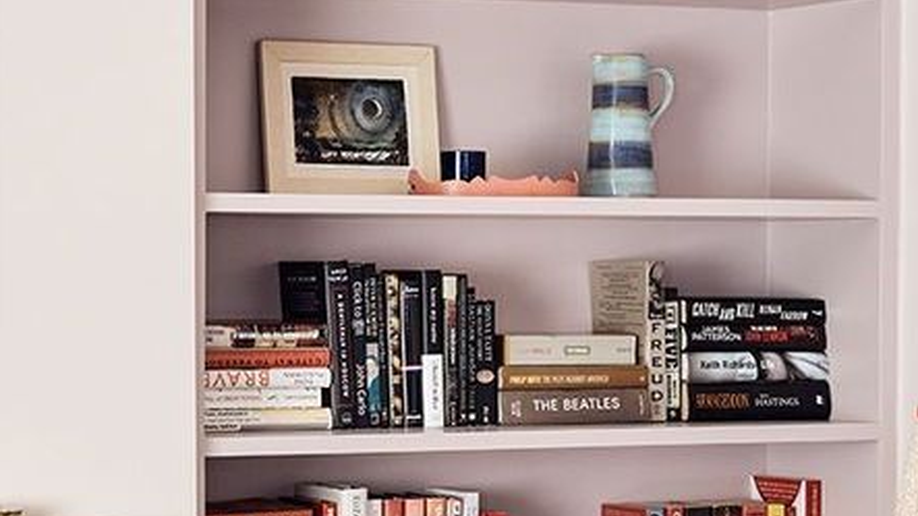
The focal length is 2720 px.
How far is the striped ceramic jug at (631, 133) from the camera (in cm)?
428.9
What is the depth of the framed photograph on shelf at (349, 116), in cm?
422.3
